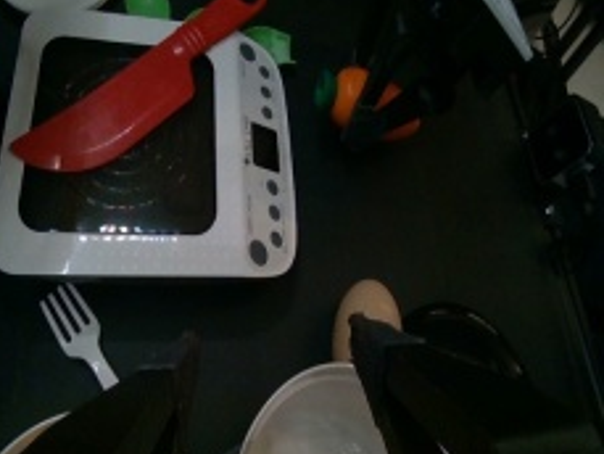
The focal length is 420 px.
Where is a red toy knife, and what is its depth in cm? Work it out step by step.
Pixel: (125, 109)
Edge pixels: (40, 167), (257, 12)
Span in the image = sqrt((257 - 40)**2 + (167 - 12)**2) = 267 px
Real span ~ 17.6 cm
Depth = focal length * real span / span in the image = 420 * 17.6 / 267 = 27.7 cm
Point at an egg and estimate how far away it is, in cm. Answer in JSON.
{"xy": [370, 299], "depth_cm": 26.1}
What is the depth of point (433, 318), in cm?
29.3
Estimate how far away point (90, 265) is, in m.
0.228
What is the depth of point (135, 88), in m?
0.266
